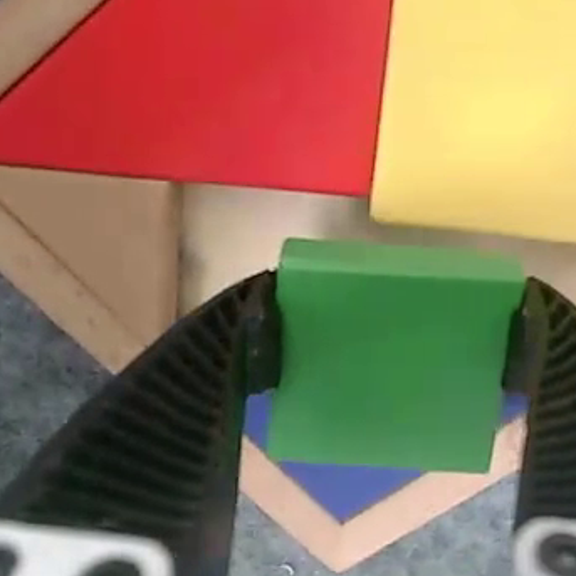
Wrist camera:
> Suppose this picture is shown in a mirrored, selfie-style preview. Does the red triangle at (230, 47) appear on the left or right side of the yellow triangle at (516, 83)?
Right
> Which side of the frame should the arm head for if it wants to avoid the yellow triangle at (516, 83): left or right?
Left
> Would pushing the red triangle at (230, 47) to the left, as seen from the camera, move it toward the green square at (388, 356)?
No
